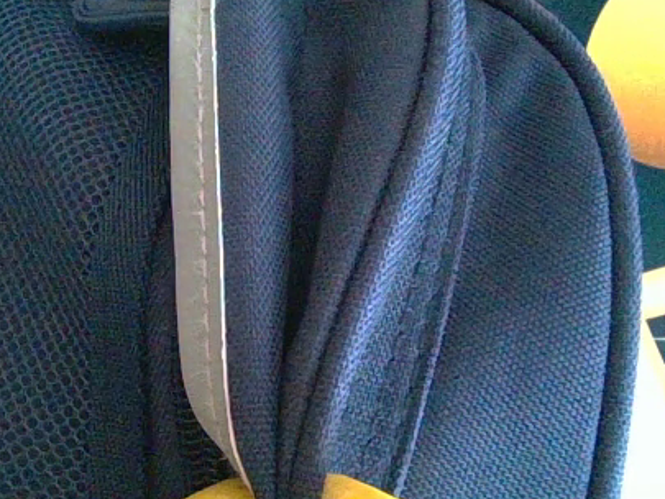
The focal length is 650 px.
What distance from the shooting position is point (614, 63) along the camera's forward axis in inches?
23.66

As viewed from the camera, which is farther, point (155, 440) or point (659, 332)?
point (659, 332)

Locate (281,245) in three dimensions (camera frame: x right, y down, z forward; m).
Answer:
(-0.007, -0.001, 0.092)

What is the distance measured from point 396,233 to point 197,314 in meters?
0.029

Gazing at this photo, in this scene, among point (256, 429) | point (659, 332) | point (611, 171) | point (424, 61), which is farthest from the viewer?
point (659, 332)

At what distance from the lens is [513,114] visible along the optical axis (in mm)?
125

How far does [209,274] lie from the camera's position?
87mm

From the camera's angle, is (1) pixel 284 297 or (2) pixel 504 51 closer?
(1) pixel 284 297

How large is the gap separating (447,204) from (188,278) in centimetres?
4.4

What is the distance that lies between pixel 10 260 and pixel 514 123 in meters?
0.095

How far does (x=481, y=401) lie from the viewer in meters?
0.105

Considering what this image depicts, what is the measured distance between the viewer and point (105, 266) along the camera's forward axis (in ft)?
0.353

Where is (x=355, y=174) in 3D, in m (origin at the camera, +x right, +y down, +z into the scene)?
(0.003, -0.011, 0.094)

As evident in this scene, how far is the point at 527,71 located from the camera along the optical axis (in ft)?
0.419

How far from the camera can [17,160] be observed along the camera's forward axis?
115mm

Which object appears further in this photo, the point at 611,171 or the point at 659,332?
the point at 659,332

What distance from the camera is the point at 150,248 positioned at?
104mm

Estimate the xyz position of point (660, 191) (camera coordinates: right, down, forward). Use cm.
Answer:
(28.7, -5.0, 60.3)

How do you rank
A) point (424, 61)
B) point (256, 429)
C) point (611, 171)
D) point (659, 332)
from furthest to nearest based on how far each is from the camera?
point (659, 332)
point (611, 171)
point (424, 61)
point (256, 429)

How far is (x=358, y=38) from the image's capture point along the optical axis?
0.352ft

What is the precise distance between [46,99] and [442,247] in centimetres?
7.7

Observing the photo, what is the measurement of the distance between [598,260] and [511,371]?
0.026m

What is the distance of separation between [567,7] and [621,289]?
565 mm
